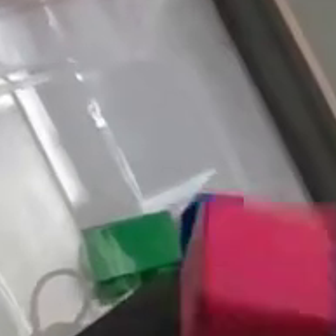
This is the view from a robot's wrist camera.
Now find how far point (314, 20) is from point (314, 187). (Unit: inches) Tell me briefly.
Taking depth into account, point (314, 187) and point (314, 20) are 3.3 inches apart.
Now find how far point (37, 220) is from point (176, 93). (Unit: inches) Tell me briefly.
Taking depth into account, point (176, 93) and point (37, 220) are 3.3 inches apart.
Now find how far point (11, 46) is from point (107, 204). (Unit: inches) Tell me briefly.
Taking depth into account, point (107, 204) and point (11, 46) are 3.2 inches apart.
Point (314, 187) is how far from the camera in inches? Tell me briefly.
Point (314, 187) is at a depth of 10.1 inches.
